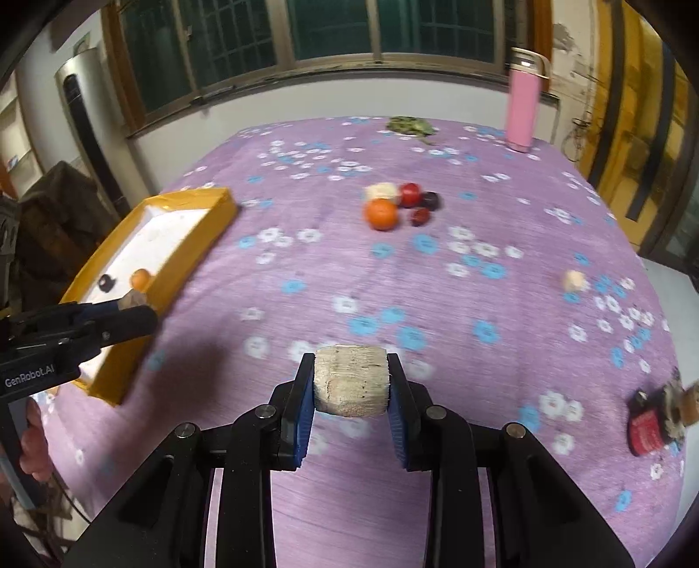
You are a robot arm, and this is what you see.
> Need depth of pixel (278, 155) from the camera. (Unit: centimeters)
47.2cm.
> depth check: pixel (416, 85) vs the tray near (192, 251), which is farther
Pixel (416, 85).
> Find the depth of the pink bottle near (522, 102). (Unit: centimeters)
34.8cm.
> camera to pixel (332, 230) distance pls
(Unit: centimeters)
29.5cm.
